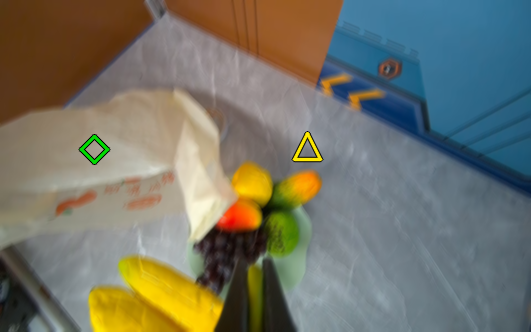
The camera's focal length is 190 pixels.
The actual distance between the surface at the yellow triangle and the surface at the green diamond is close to 16 in.
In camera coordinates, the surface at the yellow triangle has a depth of 18 in.
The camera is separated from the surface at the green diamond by 11 in.
